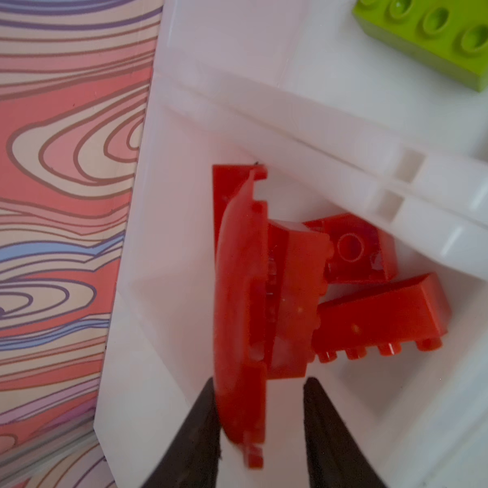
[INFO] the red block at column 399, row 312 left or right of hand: right
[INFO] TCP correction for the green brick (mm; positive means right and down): 74, -105
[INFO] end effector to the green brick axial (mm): 57
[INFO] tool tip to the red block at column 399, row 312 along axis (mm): 23
